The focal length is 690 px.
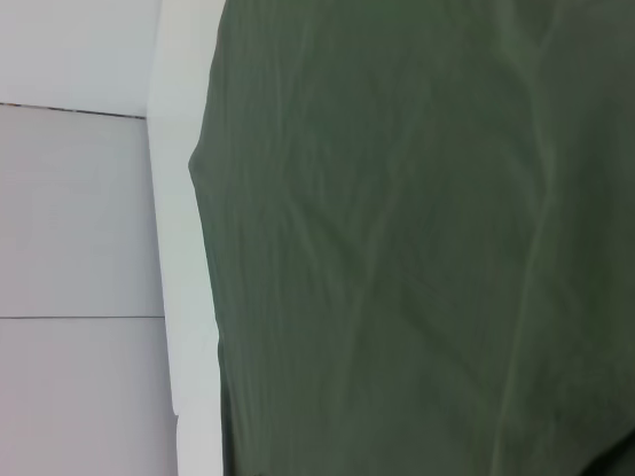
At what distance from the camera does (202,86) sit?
0.765 m

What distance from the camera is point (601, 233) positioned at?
0.191 meters

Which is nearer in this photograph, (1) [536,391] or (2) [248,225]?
(1) [536,391]

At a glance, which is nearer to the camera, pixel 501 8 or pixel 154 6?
pixel 501 8

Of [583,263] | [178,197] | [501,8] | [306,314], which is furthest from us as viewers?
[178,197]

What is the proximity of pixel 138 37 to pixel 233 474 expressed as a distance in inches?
29.48

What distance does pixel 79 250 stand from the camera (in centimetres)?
104.5

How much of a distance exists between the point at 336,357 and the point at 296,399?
0.251 ft

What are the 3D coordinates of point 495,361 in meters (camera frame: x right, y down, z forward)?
(0.062, 0.043, 0.242)

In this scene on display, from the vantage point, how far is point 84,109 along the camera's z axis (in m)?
1.174

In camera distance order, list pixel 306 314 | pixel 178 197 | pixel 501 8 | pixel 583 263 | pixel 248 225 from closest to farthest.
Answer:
pixel 583 263 → pixel 501 8 → pixel 306 314 → pixel 248 225 → pixel 178 197

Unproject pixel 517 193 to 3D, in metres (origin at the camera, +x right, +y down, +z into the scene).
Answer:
(0.067, -0.015, 0.234)

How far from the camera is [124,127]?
1.187 metres

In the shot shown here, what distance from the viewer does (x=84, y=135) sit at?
1.153 m

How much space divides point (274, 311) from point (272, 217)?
68mm

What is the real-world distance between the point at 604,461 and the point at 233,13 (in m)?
0.529

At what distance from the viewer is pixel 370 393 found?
1.103 ft

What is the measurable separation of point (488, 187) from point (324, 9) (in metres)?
0.208

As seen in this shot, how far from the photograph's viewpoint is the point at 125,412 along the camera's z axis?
0.937 metres

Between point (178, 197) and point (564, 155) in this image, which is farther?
point (178, 197)

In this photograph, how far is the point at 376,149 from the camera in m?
0.341

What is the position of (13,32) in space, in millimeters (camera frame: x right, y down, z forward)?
(-447, -301, 1036)

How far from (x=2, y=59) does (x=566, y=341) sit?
1.067 m
